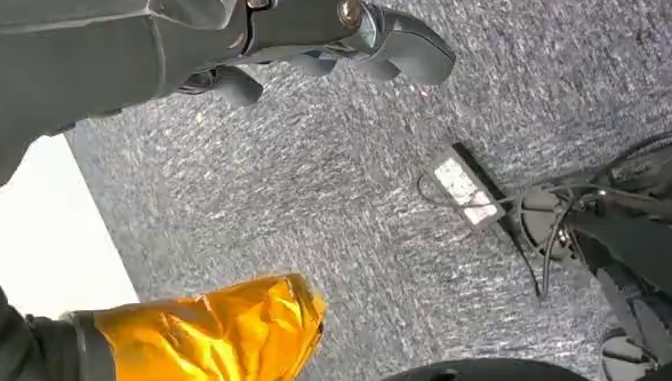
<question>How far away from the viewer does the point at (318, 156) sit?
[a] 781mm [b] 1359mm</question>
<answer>a</answer>
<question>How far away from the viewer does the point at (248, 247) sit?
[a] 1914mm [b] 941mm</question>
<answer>b</answer>
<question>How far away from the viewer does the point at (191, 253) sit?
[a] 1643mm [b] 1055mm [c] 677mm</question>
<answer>b</answer>
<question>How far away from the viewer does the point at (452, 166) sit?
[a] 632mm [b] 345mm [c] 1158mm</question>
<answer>a</answer>
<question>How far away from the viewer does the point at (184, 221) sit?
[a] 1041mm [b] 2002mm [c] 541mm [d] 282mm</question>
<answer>a</answer>
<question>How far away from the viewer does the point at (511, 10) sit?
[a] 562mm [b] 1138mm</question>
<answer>a</answer>
